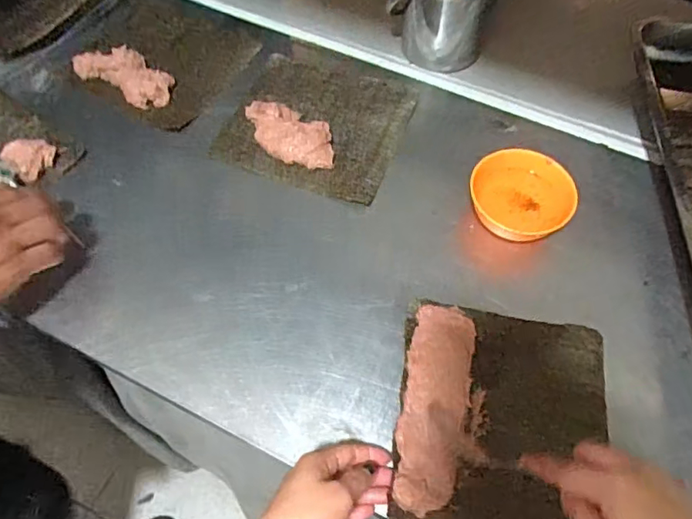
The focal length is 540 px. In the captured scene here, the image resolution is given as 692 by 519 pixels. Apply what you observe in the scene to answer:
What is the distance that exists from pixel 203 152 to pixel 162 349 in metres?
0.24

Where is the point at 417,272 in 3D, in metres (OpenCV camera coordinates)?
(0.073, 0.014, 0.554)

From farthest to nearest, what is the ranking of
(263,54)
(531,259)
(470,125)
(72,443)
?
(72,443)
(263,54)
(470,125)
(531,259)

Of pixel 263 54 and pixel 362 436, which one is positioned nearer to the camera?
pixel 362 436

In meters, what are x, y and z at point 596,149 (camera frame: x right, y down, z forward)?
(0.299, -0.132, 0.647)

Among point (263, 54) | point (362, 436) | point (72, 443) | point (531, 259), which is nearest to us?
point (362, 436)

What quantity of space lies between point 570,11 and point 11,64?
70.9cm

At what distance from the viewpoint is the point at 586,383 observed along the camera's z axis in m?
0.50

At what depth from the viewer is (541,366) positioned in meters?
0.51

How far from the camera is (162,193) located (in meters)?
0.61

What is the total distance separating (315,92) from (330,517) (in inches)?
19.75

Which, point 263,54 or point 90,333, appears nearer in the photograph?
point 90,333

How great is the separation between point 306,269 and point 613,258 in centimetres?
32.5

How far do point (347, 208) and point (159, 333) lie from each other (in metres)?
0.23

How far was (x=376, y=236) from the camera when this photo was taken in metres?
0.58

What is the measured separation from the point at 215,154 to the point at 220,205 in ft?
0.24

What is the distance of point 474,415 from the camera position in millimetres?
481

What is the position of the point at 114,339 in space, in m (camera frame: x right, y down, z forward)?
(-0.220, 0.076, 0.514)

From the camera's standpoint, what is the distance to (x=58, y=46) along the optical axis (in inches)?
27.57

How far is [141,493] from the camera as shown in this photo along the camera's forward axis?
3.935 ft

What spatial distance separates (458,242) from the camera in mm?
571

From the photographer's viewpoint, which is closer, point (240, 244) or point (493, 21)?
point (240, 244)

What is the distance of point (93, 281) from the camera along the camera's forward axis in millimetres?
547
